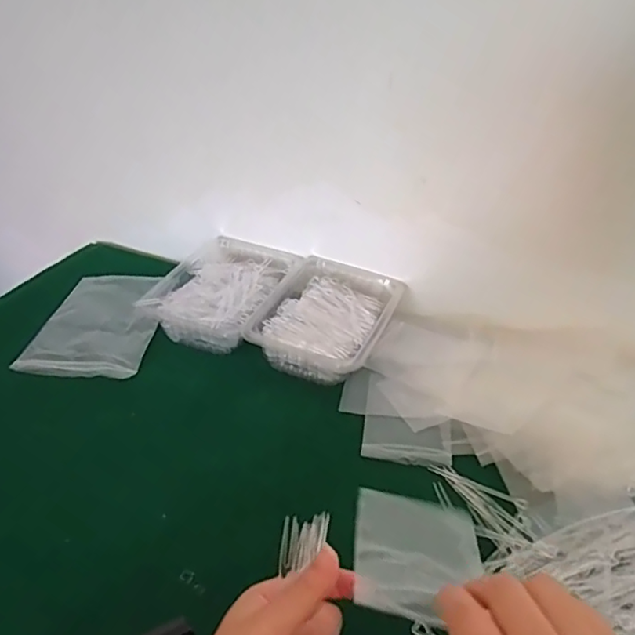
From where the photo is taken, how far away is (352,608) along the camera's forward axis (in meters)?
0.605

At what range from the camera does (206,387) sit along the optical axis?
0.587 meters

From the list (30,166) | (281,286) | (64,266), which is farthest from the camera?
(30,166)

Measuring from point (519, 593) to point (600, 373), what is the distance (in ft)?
1.025

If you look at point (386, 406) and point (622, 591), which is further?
point (386, 406)

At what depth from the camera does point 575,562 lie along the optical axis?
42.2 centimetres

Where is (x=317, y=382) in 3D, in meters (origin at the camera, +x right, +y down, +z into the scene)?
(0.000, 0.068, 0.597)

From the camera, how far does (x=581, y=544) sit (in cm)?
43.1

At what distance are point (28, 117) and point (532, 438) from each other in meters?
0.842

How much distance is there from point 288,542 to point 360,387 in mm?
261

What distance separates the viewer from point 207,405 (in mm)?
568

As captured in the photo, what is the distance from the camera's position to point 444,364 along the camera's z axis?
0.601 meters

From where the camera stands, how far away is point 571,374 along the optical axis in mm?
537

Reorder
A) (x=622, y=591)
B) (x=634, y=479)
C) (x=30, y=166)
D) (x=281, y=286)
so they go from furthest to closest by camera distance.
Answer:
(x=30, y=166) > (x=281, y=286) > (x=634, y=479) > (x=622, y=591)

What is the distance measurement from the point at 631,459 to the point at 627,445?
0.012 metres

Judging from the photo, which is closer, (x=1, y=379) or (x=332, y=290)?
(x=1, y=379)

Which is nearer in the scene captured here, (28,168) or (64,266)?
(64,266)

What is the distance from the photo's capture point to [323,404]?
0.567m

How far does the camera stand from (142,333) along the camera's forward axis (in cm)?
63.7

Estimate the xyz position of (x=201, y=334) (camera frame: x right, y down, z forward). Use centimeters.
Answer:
(-12.6, 1.8, 61.6)

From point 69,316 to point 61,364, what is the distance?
0.091 meters

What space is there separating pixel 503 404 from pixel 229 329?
0.281m

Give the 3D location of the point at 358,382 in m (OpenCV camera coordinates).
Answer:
(0.043, 0.068, 0.601)
